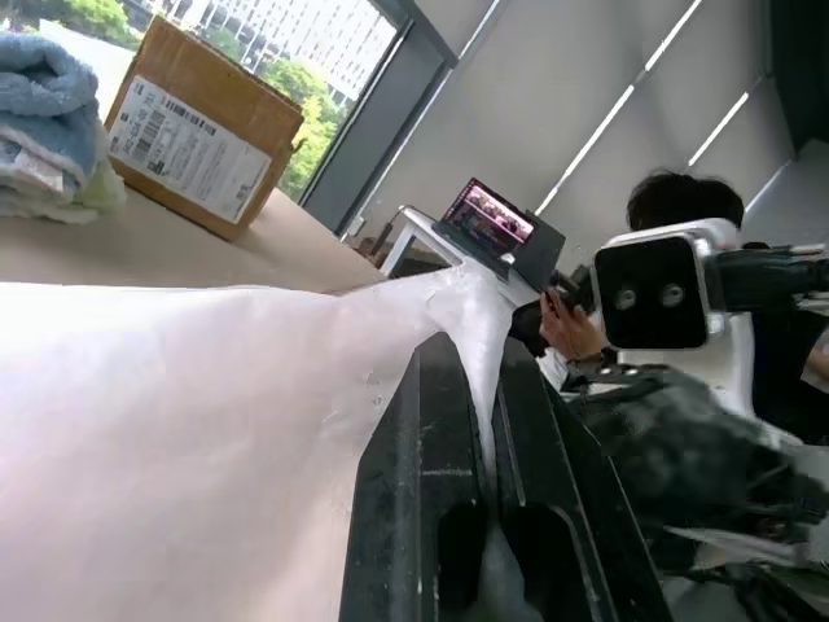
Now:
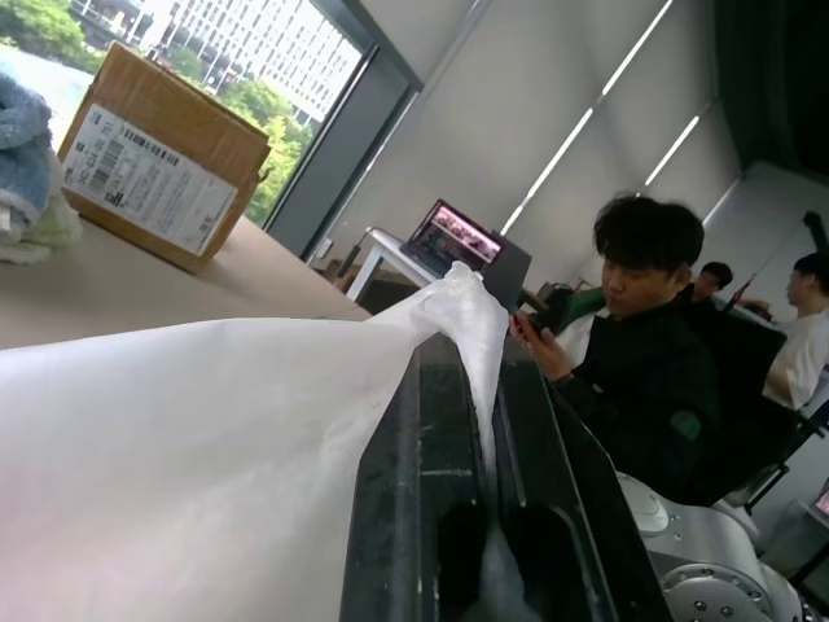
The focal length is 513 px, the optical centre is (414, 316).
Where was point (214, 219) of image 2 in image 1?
[249, 188]
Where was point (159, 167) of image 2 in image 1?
[198, 137]
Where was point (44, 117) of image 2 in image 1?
[92, 86]
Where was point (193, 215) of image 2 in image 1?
[230, 184]
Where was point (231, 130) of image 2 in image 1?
[265, 100]
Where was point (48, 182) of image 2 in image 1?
[95, 148]
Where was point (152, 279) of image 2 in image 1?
[191, 244]
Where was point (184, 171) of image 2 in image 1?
[221, 141]
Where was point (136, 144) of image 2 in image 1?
[177, 114]
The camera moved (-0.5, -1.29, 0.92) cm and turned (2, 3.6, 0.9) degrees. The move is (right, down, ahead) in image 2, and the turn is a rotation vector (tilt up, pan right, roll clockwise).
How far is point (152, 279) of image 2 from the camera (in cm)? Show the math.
In image 1: (191, 244)
Lens distortion: small
With the camera's turn undone = (191, 244) rotated by (-2, -3.6, -0.9) degrees = (152, 264)
Parallax in y = 264 − 279 = -15 px
Pixels from centre = 264 − 316 = -52 px
Depth = (focal length × move down − pixels from centre × move ahead) ÷ parallax = (513 × (-1.29) − (-52) × 0.92) ÷ (-15) = (-661.77 − (-47.84)) ÷ (-15) = -613.93 ÷ (-15) = 40.9 cm
